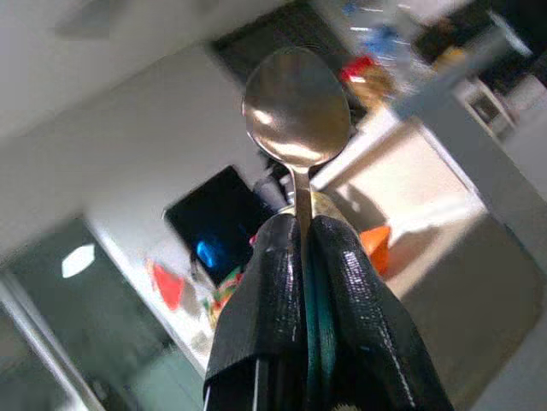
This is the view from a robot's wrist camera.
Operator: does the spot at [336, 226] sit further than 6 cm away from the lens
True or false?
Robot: True.
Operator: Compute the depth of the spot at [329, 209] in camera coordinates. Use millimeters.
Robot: The spot at [329, 209] sits about 897 mm away.
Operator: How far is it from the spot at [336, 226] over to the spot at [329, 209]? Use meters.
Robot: About 0.814 m.
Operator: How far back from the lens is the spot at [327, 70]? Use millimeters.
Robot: I'd estimate 132 mm.
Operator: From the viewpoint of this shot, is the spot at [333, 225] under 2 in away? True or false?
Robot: False.
